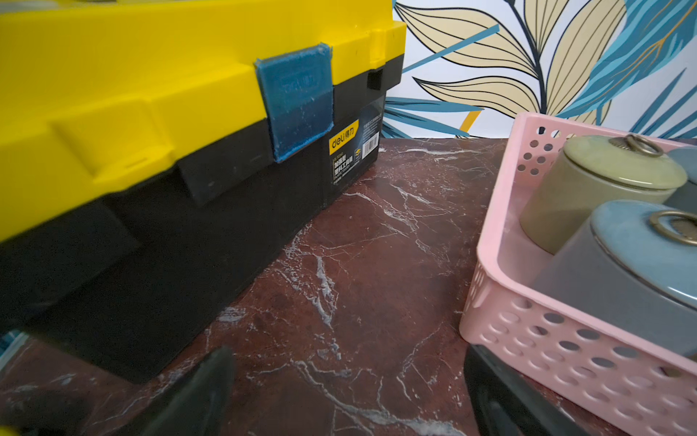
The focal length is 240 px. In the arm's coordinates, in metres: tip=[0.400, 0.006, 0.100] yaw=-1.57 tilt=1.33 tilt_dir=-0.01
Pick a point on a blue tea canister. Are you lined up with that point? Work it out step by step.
Blue tea canister: pixel (620, 271)
Spot straight below the gripper: (343, 417)
Gap right in the picture ≈ 0.152 m
Gap up in the picture ≈ 0.044 m
Picture right, in the arm's axes = (cos(yaw), sin(yaw)) = (cos(-1.57), sin(-1.57)) = (0.001, -1.000)
Picture up, in the arm's axes = (-sin(yaw), cos(yaw)) = (1.000, 0.001)
Move = gap right × picture right + gap up × picture up = 0.152 × (0.001, -1.000) + 0.044 × (1.000, 0.001) = (0.044, -0.152) m
Goal = tip + move = (0.400, 0.006) + (0.044, -0.152) = (0.444, -0.146) m
Distance to move = √(0.044² + (-0.152)²) = 0.158 m
Lined up (within 0.02 m)? 0.158 ≥ 0.02, so no
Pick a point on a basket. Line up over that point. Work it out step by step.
Basket: pixel (623, 377)
Spot straight below the gripper: (343, 417)
Gap right in the picture ≈ 0.146 m
Gap up in the picture ≈ 0.006 m
Picture right, in the arm's axes = (cos(yaw), sin(yaw)) = (cos(-1.57), sin(-1.57)) = (0.001, -1.000)
Picture up, in the arm's axes = (-sin(yaw), cos(yaw)) = (1.000, 0.001)
Move = gap right × picture right + gap up × picture up = 0.146 × (0.001, -1.000) + 0.006 × (1.000, 0.001) = (0.006, -0.146) m
Goal = tip + move = (0.400, 0.006) + (0.006, -0.146) = (0.406, -0.140) m
Distance to move = √(0.006² + (-0.146)²) = 0.146 m
Already lined up (within 0.02 m)? 0.146 ≥ 0.02, so no
